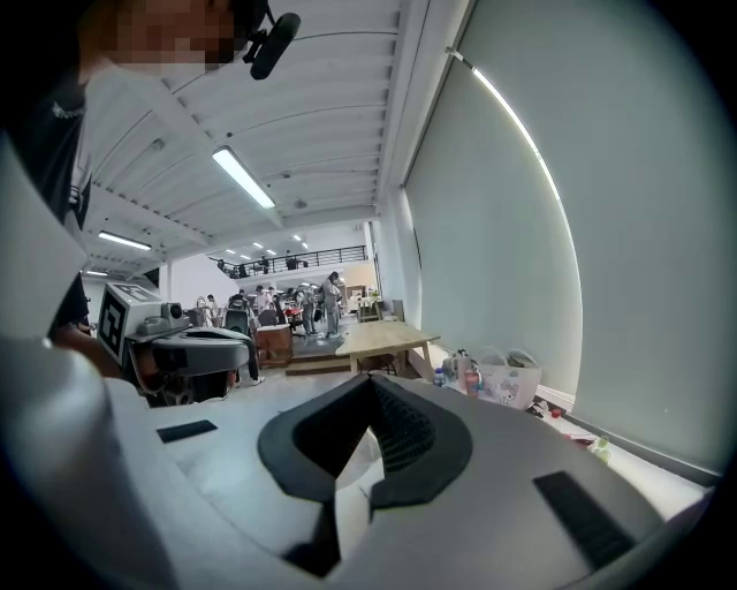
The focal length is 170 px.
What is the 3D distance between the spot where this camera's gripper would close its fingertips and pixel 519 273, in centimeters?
99.7

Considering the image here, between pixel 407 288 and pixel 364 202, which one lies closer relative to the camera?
pixel 407 288

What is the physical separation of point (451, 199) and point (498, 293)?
2.597 ft

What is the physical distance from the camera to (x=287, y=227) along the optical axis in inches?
124.95

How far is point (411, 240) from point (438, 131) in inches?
50.74

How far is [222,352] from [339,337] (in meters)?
3.99

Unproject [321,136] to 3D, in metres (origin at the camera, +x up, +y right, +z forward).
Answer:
(1.688, -0.539, 1.524)

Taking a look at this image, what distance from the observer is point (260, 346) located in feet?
9.37

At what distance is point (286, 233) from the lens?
327.0 cm

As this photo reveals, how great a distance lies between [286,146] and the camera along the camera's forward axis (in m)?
1.54

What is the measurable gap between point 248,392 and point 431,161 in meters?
3.52

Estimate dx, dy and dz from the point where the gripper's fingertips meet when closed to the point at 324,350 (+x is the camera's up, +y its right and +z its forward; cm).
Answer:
(-112.7, -87.7, 304.5)

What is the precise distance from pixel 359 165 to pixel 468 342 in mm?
2503

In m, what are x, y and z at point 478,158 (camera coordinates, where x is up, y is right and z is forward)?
(0.786, 0.649, 0.801)

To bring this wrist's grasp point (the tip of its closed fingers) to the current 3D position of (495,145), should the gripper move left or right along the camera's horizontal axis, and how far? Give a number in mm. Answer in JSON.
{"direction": "right", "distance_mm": 669}

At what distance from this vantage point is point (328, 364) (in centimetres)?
270.5

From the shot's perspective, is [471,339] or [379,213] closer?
[471,339]

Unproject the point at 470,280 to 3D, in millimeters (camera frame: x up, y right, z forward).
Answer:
(62, 732, 1174)

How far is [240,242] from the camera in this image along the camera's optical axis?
3180mm

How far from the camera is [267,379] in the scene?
2.35m

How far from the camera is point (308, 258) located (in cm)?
484.1

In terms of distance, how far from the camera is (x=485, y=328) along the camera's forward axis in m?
1.06

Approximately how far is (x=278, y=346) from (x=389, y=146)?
3.52 m

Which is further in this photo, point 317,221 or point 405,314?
point 317,221

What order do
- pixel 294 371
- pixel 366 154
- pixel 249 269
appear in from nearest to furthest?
pixel 366 154 → pixel 294 371 → pixel 249 269

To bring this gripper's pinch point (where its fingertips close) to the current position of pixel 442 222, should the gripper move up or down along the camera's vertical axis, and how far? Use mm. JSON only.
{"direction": "up", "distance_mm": 640}

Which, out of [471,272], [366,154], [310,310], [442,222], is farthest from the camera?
[310,310]
